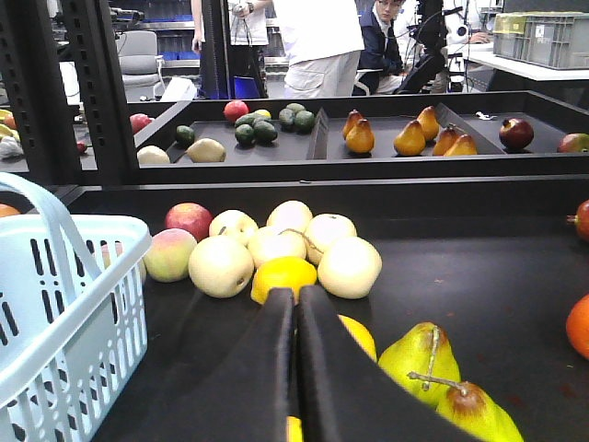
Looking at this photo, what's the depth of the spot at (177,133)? 129.6 cm
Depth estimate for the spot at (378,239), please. 76.2 cm
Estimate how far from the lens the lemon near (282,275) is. 57.0 cm
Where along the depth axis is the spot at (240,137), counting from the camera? 128.8 cm
